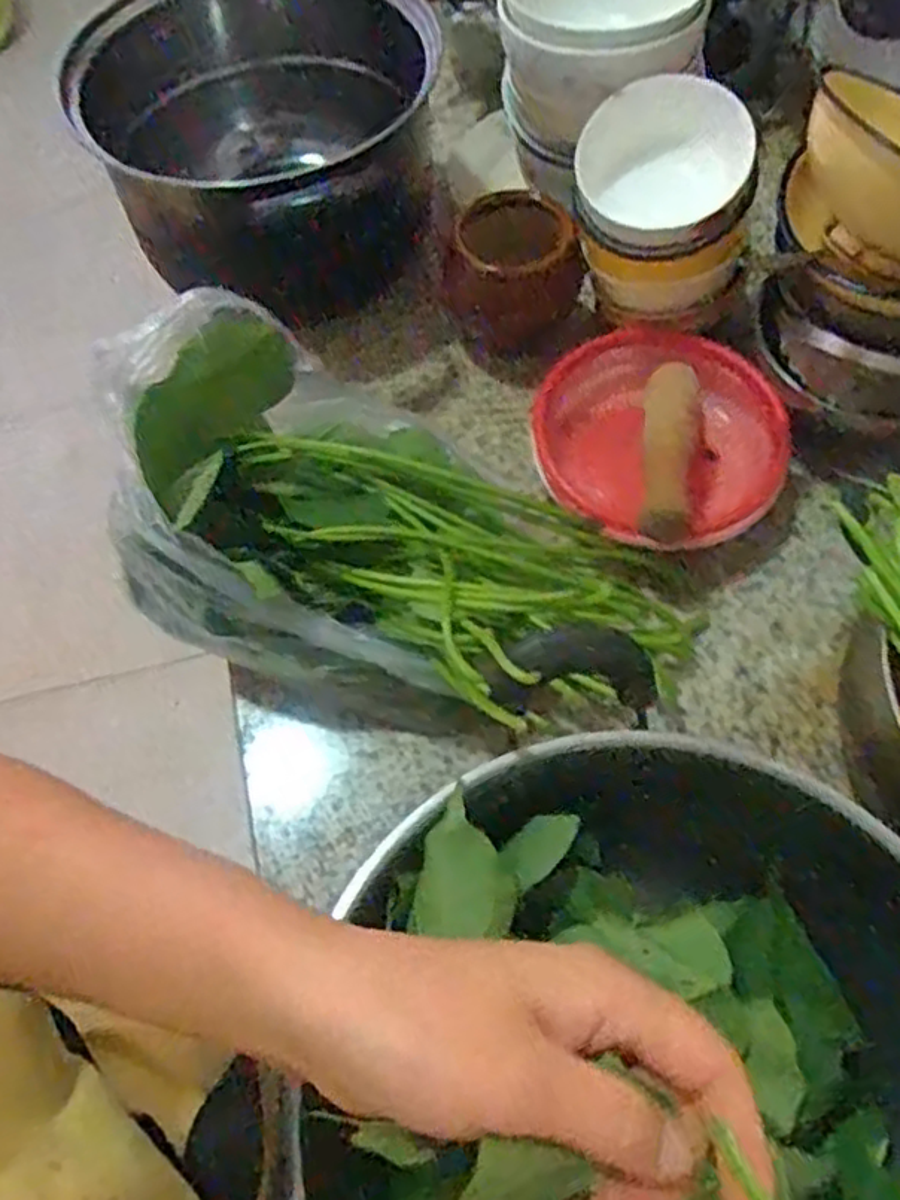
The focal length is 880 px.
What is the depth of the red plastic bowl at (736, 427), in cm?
65.2
